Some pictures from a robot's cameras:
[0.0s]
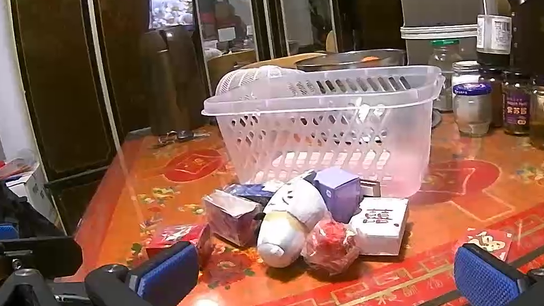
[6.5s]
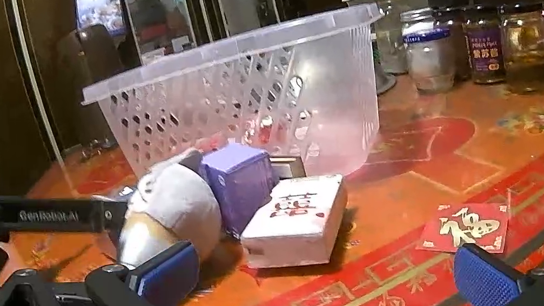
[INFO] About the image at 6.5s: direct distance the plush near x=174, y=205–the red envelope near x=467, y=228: 17.0 cm
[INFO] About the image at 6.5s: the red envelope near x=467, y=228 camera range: 22.6 cm
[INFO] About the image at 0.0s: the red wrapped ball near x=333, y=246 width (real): 4.4 cm
